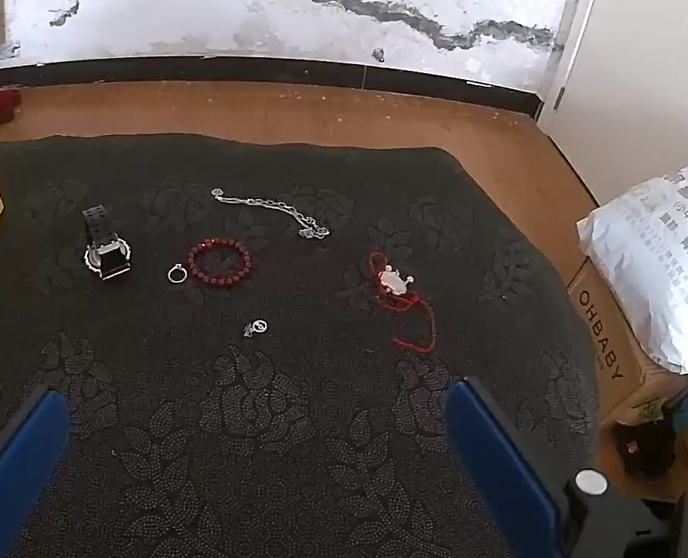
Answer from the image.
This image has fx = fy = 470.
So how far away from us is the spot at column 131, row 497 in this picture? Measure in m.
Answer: 0.298 m
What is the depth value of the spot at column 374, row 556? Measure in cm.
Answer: 30.8 cm
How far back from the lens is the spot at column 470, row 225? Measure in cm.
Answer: 57.9 cm
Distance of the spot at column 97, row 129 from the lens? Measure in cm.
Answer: 132.5 cm
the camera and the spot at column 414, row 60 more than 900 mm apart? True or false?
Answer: True
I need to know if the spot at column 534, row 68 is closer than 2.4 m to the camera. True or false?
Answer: True
